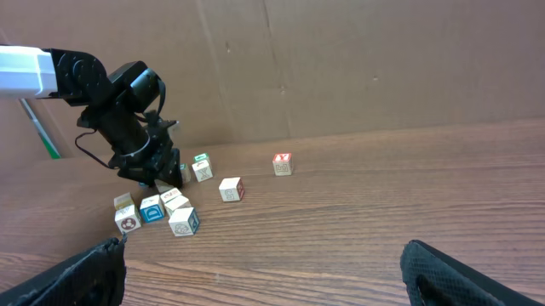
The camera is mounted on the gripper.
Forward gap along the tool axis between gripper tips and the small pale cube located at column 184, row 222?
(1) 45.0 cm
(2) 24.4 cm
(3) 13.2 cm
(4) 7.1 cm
(2)
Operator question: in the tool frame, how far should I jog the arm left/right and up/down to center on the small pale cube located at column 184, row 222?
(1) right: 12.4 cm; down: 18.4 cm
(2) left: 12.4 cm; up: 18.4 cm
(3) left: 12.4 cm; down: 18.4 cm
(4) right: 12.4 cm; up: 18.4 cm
(3)
